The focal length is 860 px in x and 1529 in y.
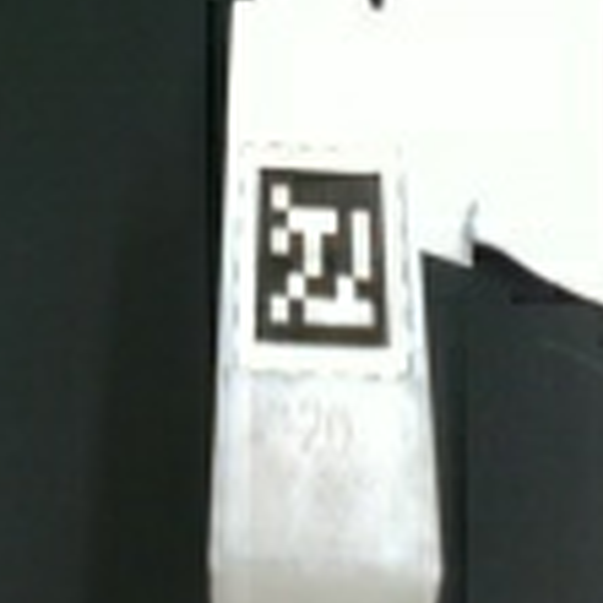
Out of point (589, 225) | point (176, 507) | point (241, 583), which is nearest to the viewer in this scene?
point (241, 583)

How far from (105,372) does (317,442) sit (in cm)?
5.4

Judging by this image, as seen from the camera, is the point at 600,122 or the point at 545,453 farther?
the point at 600,122

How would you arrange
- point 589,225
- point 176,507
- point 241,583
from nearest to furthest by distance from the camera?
point 241,583 → point 176,507 → point 589,225

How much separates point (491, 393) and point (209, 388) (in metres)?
0.051

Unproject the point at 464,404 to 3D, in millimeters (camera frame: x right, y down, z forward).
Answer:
(29, 10, 155)

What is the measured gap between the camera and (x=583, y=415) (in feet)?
0.509

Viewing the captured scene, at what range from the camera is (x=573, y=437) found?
154mm

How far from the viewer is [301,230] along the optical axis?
128 millimetres

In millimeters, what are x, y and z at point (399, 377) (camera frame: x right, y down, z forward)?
(14, 6, 118)

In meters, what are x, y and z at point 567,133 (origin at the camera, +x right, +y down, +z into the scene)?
(0.056, -0.020, 0.180)

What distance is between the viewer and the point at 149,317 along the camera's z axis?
0.157 meters

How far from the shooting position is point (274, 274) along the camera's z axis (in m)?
0.124

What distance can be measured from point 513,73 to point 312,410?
0.090 m

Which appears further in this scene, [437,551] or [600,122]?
[600,122]

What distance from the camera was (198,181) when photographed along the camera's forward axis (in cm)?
16.9

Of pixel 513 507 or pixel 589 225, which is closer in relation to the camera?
pixel 513 507

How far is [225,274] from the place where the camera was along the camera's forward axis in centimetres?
12.4

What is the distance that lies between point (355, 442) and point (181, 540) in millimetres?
40

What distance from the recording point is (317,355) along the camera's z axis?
11.9cm

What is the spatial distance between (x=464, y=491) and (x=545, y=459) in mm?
16

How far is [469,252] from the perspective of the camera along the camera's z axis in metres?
0.167

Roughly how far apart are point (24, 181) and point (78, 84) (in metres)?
0.018
